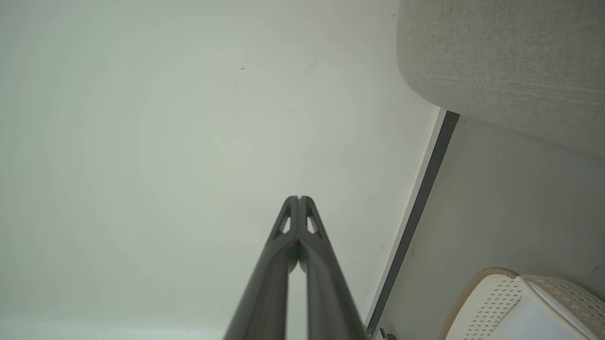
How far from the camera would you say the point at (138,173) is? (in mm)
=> 651 mm.
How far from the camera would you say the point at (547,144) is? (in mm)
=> 410 mm.
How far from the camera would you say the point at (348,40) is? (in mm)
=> 534 mm.
